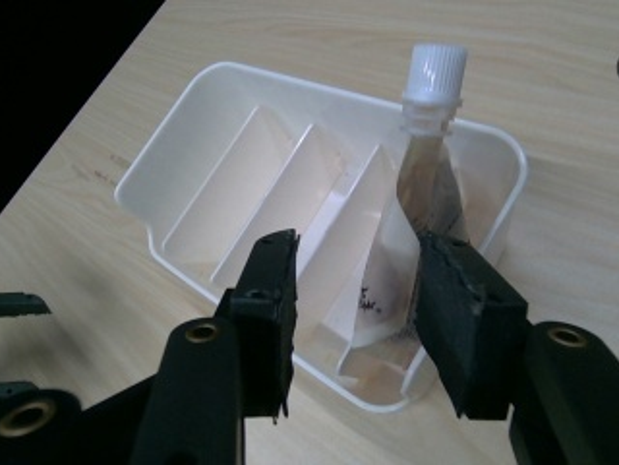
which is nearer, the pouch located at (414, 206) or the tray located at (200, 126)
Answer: pouch
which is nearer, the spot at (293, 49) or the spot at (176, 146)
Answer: spot at (176, 146)
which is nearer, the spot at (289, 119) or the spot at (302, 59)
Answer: spot at (289, 119)
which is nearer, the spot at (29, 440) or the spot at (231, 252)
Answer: spot at (29, 440)
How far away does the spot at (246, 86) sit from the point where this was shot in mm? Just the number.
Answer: 302
